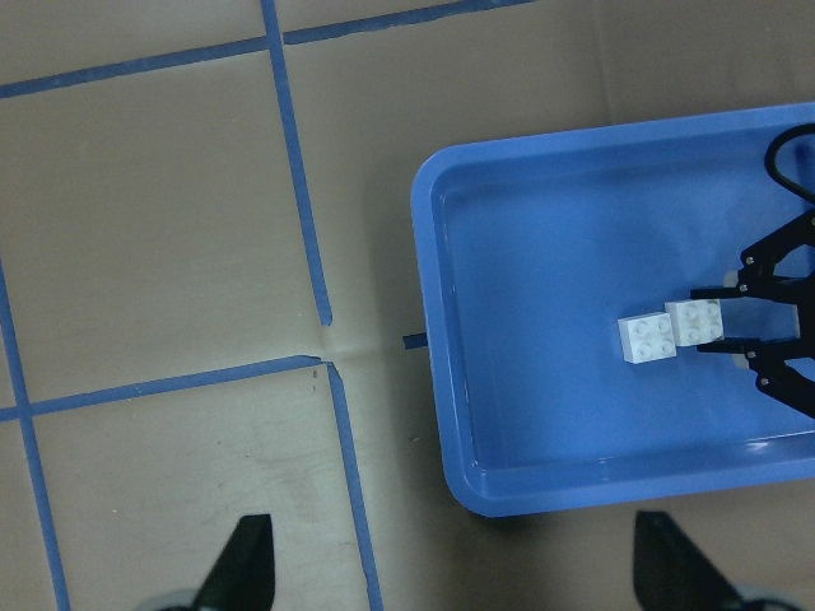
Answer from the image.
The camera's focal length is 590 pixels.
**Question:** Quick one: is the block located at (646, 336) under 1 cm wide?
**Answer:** No

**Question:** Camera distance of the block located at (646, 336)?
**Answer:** 42.7 cm

